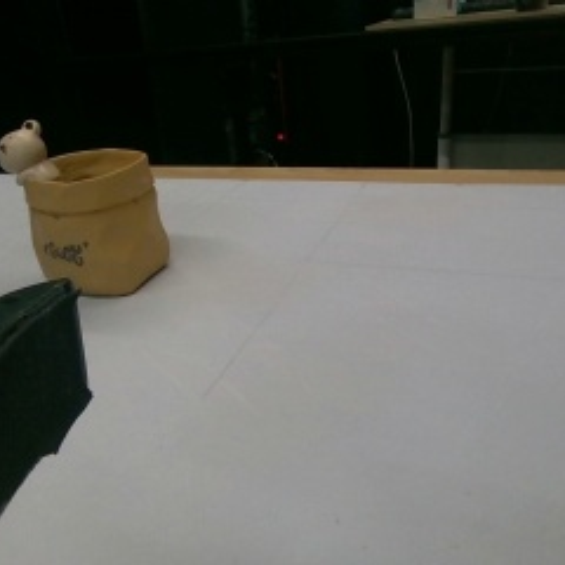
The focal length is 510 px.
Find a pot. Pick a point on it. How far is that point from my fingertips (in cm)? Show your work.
Where the fingertips would meet: at (331, 312), depth: about 11.2 cm
Pot: at (97, 220), depth: about 29.6 cm
Forward = object depth - fingertip depth = 29.6 - 11.2 = 18.4 cm
Right of the fingertips: about -12.1 cm
Down from the fingertips: about -4.3 cm
Total distance = sqrt(forward^2 + right^2 + down^2) = sqrt(18.4^2 + (-12.1)^2 + (-4.3)^2) = 22.4 cm
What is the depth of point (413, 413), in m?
0.208
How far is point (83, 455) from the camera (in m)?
0.207
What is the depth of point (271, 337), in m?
0.266
